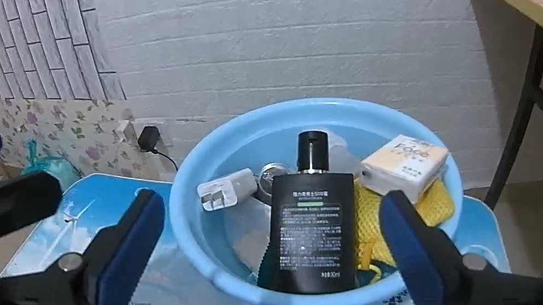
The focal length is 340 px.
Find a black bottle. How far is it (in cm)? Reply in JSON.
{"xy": [310, 253], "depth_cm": 20.9}
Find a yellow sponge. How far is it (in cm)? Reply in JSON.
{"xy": [435, 208], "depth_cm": 21.3}
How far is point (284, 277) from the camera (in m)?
0.207
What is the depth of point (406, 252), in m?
0.088
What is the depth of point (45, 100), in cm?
100.6
